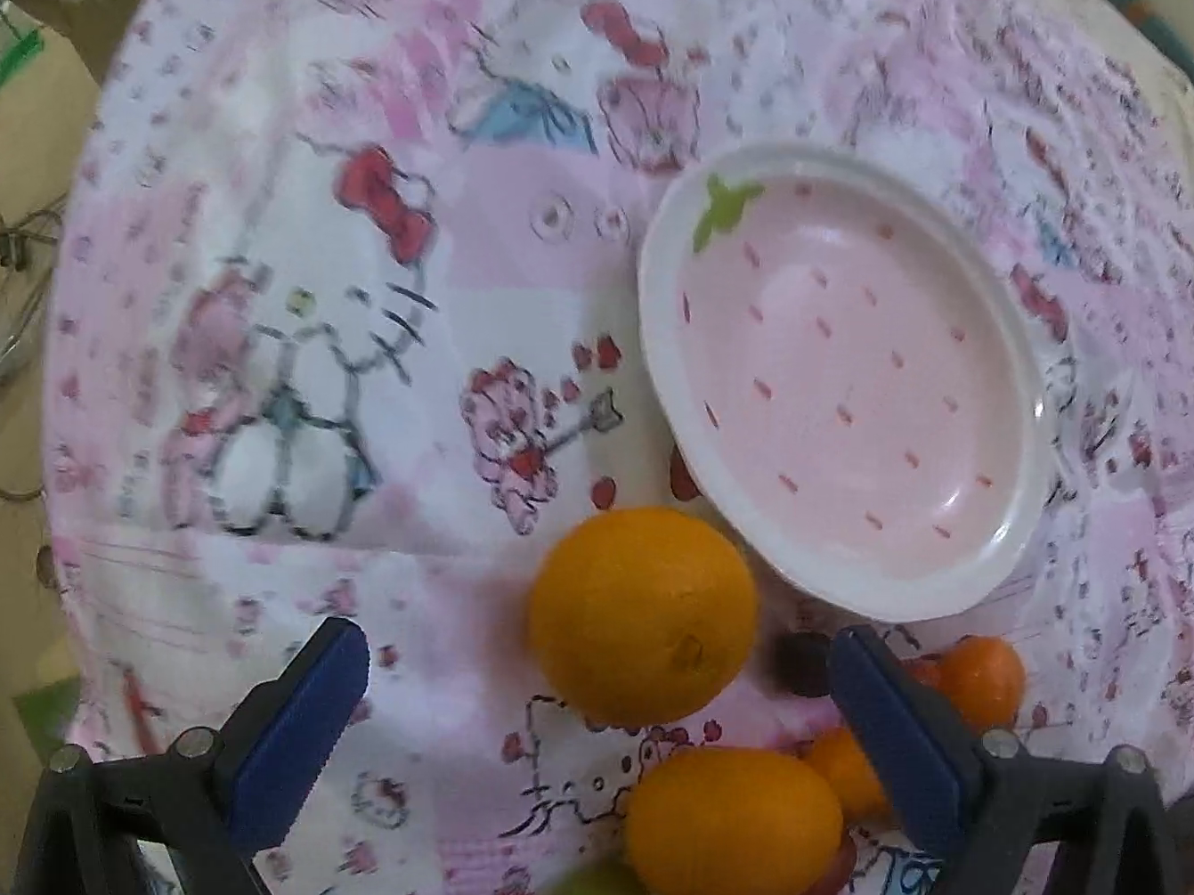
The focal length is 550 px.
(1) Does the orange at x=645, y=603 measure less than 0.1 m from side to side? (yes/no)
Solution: yes
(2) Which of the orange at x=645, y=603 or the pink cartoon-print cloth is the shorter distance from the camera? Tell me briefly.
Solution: The orange is in front.
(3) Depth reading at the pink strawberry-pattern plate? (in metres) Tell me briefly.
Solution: That's 0.203 m.
